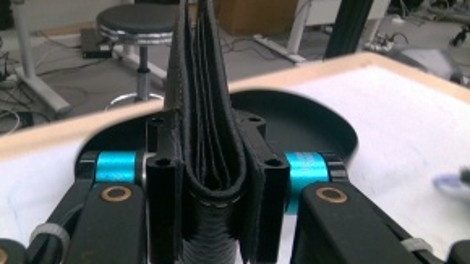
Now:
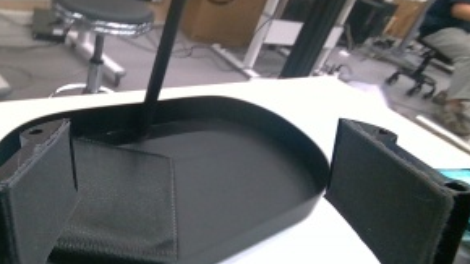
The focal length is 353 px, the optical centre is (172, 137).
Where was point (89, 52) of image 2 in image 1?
[136, 63]
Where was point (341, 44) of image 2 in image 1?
[393, 12]
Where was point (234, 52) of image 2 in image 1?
[277, 39]
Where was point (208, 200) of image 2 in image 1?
hidden
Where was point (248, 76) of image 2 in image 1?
[294, 62]
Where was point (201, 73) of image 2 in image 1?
[245, 66]
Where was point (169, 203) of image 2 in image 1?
hidden
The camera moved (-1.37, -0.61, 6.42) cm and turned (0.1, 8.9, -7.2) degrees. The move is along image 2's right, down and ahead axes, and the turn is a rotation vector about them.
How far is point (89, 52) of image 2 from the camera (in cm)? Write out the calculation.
In image 1: (136, 63)
Lens distortion: small
Without the rotation = (136, 63) rotated by (-0.1, -8.9, 7.2) degrees = (89, 54)
Shift in y = 54 - 52 = 2 px, too small to triangulate
Estimated depth: about 187.1 cm
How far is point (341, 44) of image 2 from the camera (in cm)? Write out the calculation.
In image 1: (393, 12)
Lens distortion: small
Without the rotation = (393, 12) rotated by (-0.1, -8.9, 7.2) degrees = (335, 46)
Shift in x = 335 - 341 = -6 px, too small to triangulate
Estimated depth: about 362.4 cm
